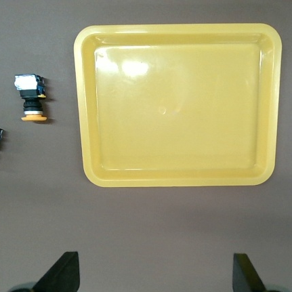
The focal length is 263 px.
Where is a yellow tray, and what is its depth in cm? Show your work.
Location: (178, 105)
Opposite edges: (78, 106), (278, 104)
Apparent span = sqrt((278 - 78)^2 + (106 - 104)^2) = 200 px
True span ≈ 33.8 cm
Distance = focal length * true span / apparent span = 263 * 33.8 / 200 = 44.4 cm
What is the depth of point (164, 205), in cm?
50.0
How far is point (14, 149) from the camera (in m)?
0.481
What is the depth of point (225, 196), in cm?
49.7
